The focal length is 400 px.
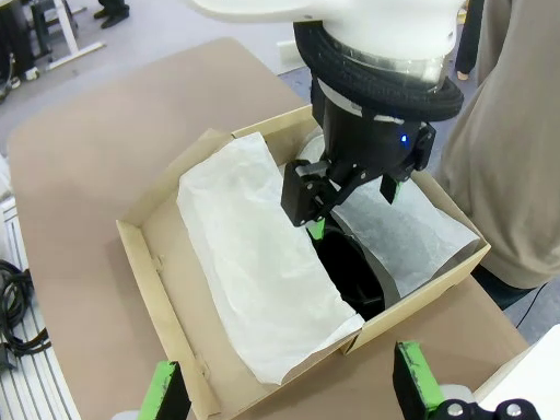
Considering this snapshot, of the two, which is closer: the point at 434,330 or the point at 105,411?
the point at 105,411

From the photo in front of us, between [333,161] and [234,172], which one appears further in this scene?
[234,172]

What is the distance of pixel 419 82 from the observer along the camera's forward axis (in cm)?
21.6

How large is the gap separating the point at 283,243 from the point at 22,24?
9.082 ft

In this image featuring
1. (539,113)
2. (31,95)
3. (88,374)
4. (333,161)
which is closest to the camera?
(333,161)

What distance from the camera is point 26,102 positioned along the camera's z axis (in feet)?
7.404

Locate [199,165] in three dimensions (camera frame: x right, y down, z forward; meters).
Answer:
(-0.112, -0.062, 0.546)

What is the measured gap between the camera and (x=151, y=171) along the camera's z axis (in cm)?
68.6

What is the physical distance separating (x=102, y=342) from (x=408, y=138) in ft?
1.576

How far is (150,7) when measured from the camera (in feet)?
9.786

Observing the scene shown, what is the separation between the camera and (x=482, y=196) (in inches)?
23.81

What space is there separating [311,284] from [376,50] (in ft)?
0.955

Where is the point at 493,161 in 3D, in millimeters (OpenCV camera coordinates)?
(330, -79, 552)

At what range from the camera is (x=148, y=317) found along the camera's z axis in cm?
53.1

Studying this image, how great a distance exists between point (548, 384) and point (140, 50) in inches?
113.14

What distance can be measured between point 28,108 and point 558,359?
2.854m

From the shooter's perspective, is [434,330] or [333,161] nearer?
[333,161]

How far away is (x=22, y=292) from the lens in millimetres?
668

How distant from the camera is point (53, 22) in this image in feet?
9.401

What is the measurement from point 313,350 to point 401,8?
345mm

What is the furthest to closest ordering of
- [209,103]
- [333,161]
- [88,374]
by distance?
[209,103] > [88,374] > [333,161]

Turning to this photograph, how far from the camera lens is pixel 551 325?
133.5 cm

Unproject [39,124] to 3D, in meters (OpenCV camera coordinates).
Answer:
(-0.546, -0.200, 0.777)
